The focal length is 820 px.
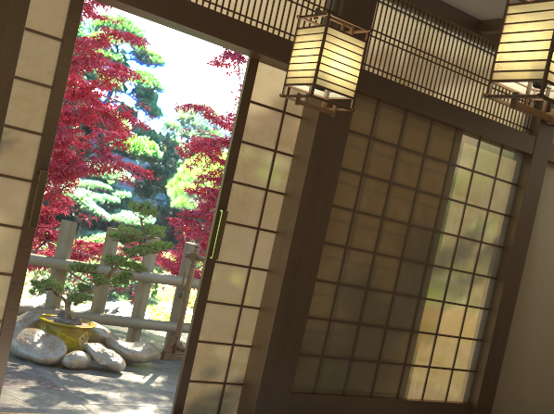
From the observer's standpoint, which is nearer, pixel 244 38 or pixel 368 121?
pixel 244 38

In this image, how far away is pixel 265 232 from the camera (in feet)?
17.2

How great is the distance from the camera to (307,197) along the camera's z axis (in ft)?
16.9

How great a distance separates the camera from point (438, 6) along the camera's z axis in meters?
5.56

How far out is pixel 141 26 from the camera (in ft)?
36.6

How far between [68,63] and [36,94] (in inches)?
9.2

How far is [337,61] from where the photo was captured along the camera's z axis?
338 cm

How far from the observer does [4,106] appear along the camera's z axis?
412cm

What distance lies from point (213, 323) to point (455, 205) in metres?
2.04

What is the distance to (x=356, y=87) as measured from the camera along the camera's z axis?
11.3ft

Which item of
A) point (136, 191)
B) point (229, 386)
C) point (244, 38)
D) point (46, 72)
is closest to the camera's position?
point (46, 72)

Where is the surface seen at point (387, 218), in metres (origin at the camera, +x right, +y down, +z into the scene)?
(0.76, 0.08, 5.62)

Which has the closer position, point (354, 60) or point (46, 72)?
point (354, 60)

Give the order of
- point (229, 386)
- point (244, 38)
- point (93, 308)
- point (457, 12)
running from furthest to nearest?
point (93, 308) → point (457, 12) → point (229, 386) → point (244, 38)

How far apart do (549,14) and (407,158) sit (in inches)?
130

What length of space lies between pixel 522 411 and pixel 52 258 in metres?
4.15

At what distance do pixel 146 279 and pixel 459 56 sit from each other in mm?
3478

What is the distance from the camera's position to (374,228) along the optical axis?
18.3 feet

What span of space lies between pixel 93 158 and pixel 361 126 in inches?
117

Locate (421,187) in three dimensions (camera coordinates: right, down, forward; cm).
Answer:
(102, -14, 578)

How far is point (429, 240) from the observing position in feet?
19.3

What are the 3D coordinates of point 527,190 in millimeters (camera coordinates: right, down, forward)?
(1940, -133, 6256)

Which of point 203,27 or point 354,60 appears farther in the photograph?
point 203,27
